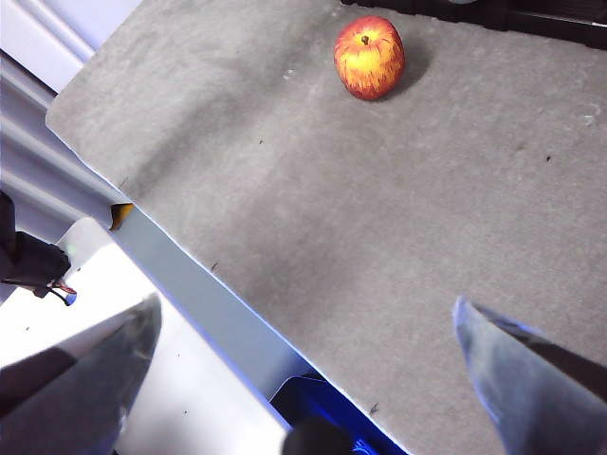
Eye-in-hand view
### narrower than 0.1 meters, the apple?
Yes

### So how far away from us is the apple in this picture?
Approximately 0.407 meters.

